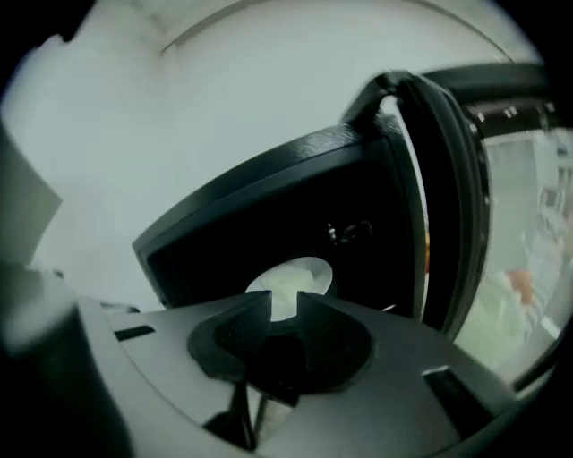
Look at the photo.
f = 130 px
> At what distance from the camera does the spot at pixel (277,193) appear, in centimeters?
10.7cm
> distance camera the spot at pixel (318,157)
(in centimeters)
9.2cm
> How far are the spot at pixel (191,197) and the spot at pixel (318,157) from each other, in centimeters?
11.8cm
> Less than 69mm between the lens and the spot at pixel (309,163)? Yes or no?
no
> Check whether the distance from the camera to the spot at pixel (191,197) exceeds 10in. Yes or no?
no
